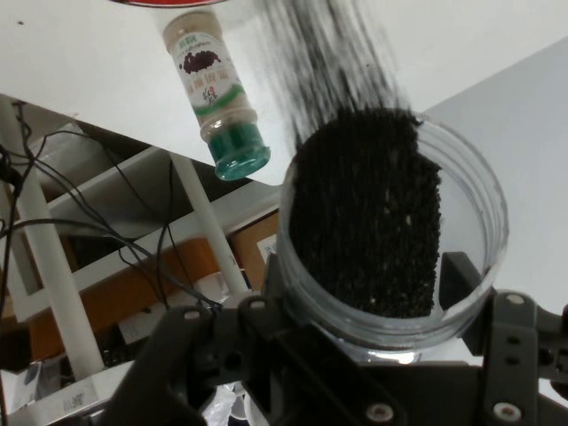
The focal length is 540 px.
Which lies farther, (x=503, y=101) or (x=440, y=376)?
(x=503, y=101)

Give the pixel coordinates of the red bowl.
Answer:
(169, 3)

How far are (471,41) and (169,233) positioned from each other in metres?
0.85

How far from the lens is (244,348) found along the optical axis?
0.14 m

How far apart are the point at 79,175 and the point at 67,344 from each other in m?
0.85

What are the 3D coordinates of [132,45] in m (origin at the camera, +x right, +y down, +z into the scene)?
(-0.098, -0.107, 0.347)

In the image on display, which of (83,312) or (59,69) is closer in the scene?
(59,69)

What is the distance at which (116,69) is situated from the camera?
1.193 feet

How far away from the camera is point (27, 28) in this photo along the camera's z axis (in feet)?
0.97

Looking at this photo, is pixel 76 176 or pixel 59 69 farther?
pixel 76 176

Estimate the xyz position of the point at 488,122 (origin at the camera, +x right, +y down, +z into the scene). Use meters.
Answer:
(0.293, -0.129, 0.778)

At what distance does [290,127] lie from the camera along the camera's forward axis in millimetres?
604

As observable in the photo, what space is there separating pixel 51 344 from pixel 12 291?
0.553 ft

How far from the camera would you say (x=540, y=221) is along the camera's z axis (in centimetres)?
76.4

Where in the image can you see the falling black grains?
(334, 53)

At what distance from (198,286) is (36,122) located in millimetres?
591

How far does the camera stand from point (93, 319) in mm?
1290

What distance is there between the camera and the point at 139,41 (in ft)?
1.13

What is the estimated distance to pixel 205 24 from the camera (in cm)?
34.4
